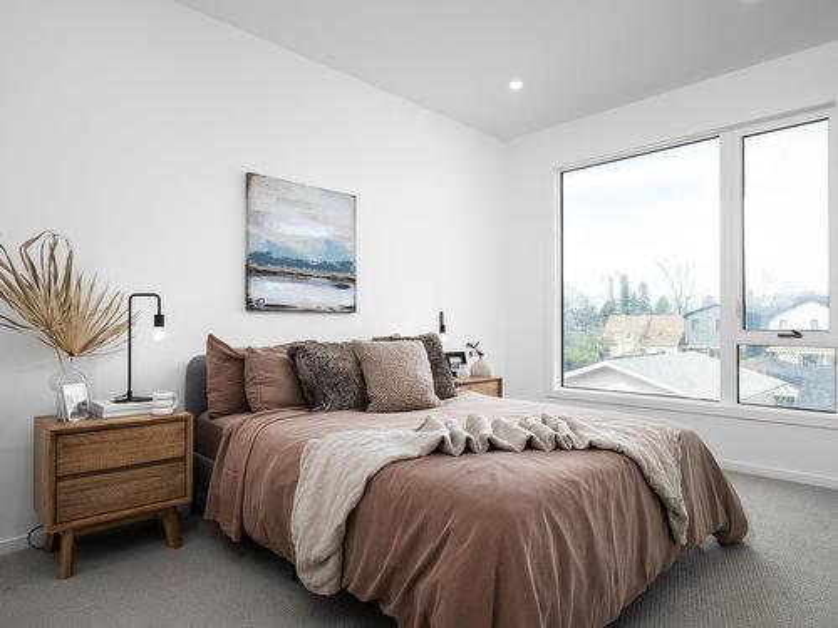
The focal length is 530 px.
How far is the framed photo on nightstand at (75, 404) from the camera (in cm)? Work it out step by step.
Endpoints: (75, 382), (75, 421)
Physical size ≈ 17.0 cm
Size in pixels = 421 - 382 = 39 px
Depth = focal length · physical size / size in pixels = 530 · 17.0 / 39 = 231.0 cm
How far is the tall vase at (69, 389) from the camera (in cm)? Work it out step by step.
Endpoints: (67, 357), (75, 421)
Physical size ≈ 28.1 cm
Size in pixels = √((75 - 67)² + (421 - 357)²) = 64 px
Depth = focal length · physical size / size in pixels = 530 · 28.1 / 64 = 232.7 cm
